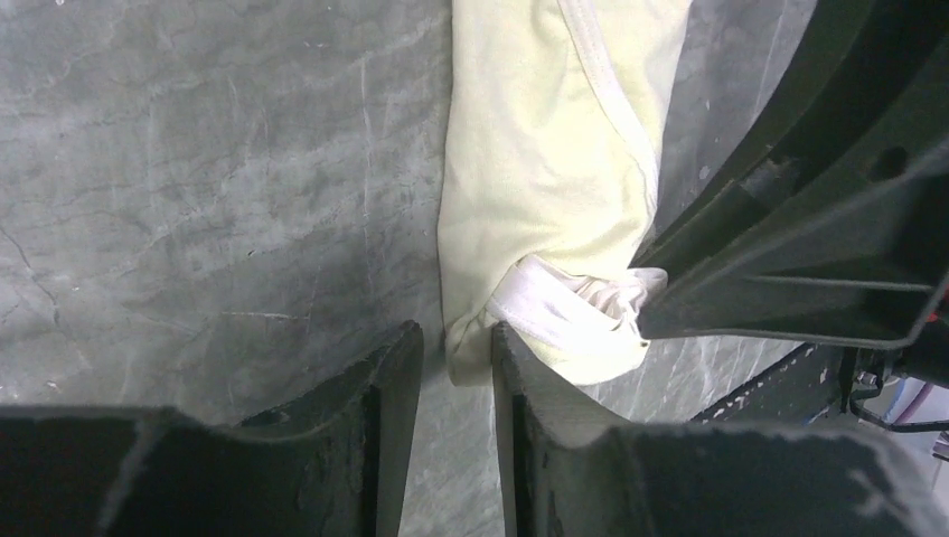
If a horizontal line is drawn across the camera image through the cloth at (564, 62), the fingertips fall below it.
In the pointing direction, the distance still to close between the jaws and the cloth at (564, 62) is 6.2 centimeters.
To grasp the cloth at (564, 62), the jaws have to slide right.
